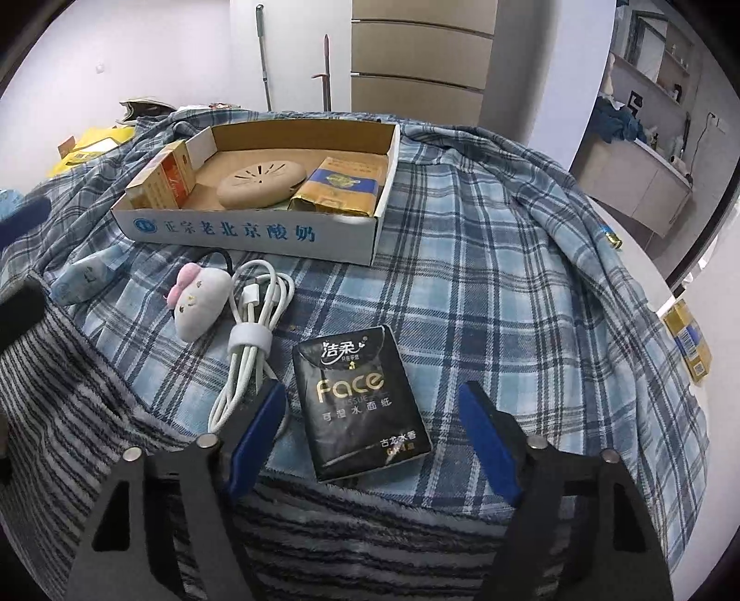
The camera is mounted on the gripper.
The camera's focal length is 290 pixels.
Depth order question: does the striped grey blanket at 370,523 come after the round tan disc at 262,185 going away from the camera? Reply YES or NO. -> NO
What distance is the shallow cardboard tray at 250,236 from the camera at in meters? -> 0.173 m
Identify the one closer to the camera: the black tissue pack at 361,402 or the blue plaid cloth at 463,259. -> the black tissue pack
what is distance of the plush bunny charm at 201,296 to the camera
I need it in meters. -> 0.132 m
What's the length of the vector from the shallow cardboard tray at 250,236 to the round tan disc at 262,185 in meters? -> 0.054 m
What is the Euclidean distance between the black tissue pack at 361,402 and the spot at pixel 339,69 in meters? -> 1.688 m
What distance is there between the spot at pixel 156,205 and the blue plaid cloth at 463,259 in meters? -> 0.253 m
